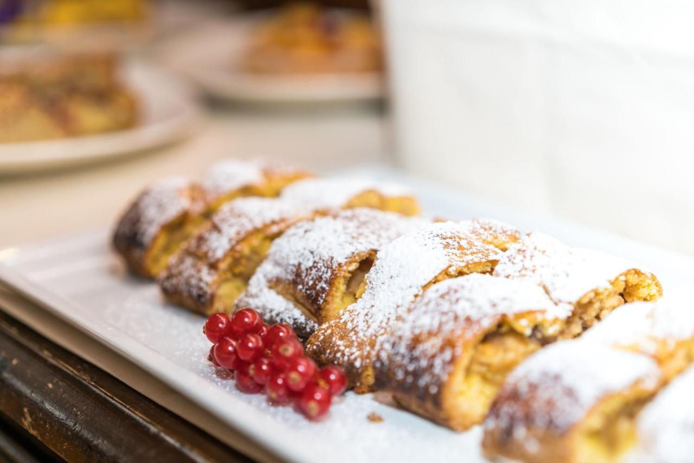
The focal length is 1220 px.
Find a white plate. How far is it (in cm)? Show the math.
Pixel: (247, 87)
Endpoints: (164, 47), (378, 97)
Apparent size = sqrt((378 - 164)^2 + (97 - 47)^2) = 220 px
Real size ≈ 15.3 cm
Depth = focal length * real size / apparent size = 1220 * 15.3 / 220 = 84.8 cm
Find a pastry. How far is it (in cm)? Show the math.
Pixel: (251, 240)
Endpoints: (164, 292), (372, 183)
Apparent size = sqrt((372 - 164)^2 + (292 - 183)^2) = 235 px
Real size ≈ 8.7 cm
Depth = focal length * real size / apparent size = 1220 * 8.7 / 235 = 45.2 cm
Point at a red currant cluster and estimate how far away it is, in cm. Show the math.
Pixel: (272, 363)
Endpoints: (205, 321), (332, 400)
Apparent size = sqrt((332 - 205)^2 + (400 - 321)^2) = 150 px
Real size ≈ 4.6 cm
Depth = focal length * real size / apparent size = 1220 * 4.6 / 150 = 37.4 cm
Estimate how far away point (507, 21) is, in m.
0.508
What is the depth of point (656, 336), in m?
0.344
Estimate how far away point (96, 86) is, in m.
0.739
